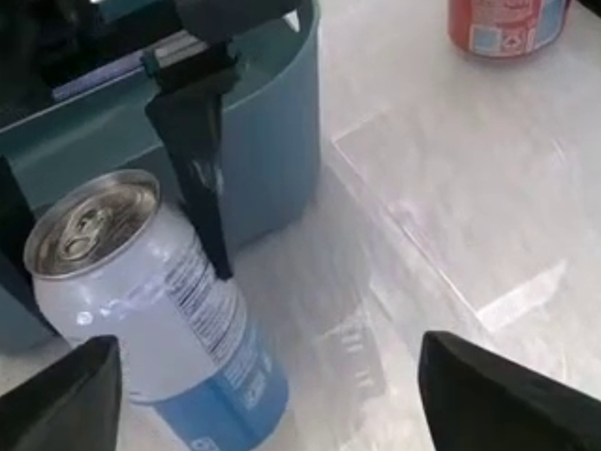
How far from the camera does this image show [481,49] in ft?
1.265

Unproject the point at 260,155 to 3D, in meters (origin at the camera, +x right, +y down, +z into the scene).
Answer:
(-0.020, -0.033, 0.293)

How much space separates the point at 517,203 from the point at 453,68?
105 millimetres

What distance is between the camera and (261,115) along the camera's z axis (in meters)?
0.273

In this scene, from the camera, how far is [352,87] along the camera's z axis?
41.0 centimetres

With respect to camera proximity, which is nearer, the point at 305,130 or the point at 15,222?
the point at 15,222

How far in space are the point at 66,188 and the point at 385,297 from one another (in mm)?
228

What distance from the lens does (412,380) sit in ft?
0.997

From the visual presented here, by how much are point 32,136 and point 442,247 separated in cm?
28.8

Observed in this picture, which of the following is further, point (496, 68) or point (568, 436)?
point (496, 68)

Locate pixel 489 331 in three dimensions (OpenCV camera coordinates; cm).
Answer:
(9.1, 5.3, 31.1)

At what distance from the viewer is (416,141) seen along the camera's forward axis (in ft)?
1.239

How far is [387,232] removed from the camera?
350mm

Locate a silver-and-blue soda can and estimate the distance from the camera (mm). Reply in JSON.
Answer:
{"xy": [158, 331], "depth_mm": 204}

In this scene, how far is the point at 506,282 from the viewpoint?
0.322 m

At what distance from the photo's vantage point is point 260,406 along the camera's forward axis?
24.6 centimetres

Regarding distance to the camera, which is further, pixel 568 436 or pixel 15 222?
pixel 15 222

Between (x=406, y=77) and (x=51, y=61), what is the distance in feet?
0.860
